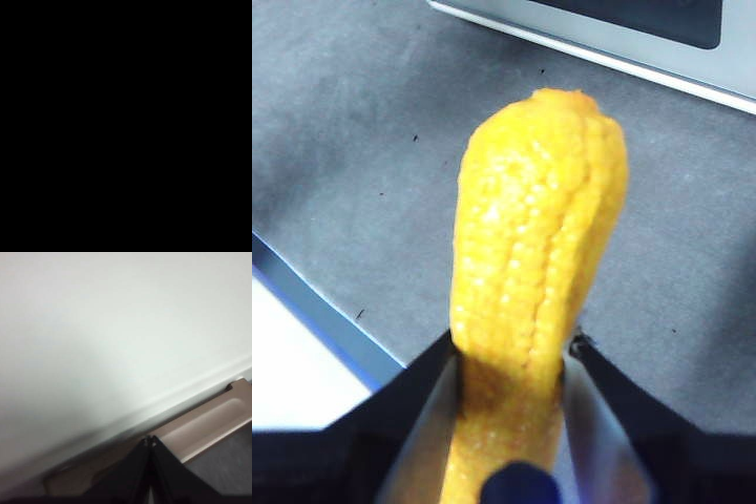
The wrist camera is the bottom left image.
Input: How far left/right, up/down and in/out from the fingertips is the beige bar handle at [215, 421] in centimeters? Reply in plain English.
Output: 3.6 centimeters to the right, 0.3 centimeters up and 2.9 centimeters forward to reach the beige bar handle at [215, 421].
